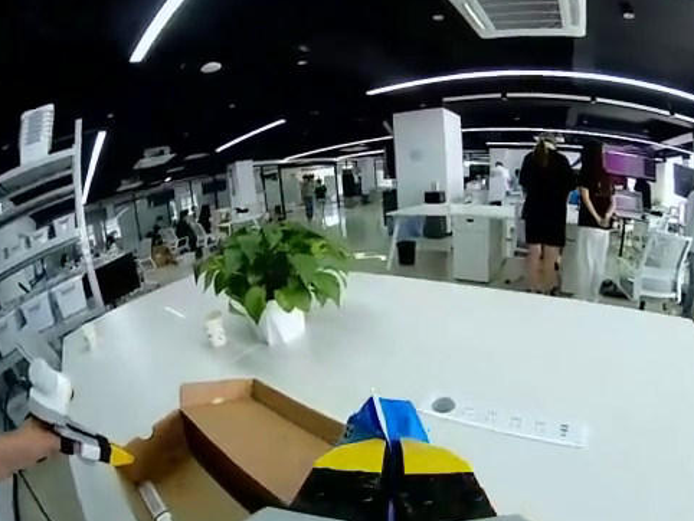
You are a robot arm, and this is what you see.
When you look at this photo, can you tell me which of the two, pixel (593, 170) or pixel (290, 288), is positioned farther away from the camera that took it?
Pixel (593, 170) lies farther out.
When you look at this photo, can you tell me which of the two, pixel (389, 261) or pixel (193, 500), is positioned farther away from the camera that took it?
Pixel (389, 261) lies farther out.
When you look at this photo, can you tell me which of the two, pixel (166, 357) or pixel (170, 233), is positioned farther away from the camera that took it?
Pixel (170, 233) lies farther out.
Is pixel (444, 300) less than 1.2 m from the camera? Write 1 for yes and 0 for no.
1
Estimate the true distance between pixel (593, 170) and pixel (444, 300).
About 2.26 m apart.
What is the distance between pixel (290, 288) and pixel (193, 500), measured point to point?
The distance is about 0.47 m.
